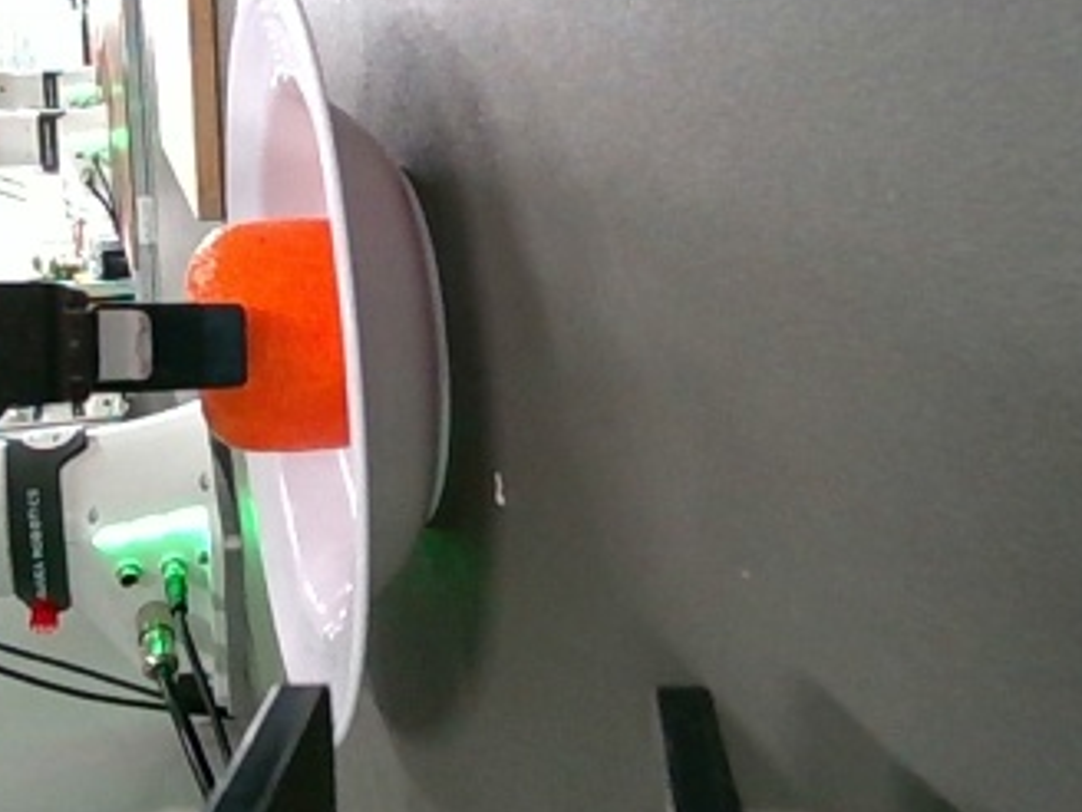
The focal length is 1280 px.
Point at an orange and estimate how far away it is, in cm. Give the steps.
Position in the image: (288, 338)
Edges: (258, 218), (279, 452)
Apparent size = sqrt((279 - 258)**2 + (452 - 218)**2) = 235 px
Real size ~ 6.3 cm
Depth = focal length * real size / apparent size = 1280 * 6.3 / 235 = 34.3 cm
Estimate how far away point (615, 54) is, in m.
0.216
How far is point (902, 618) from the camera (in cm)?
15.0
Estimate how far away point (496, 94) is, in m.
0.276
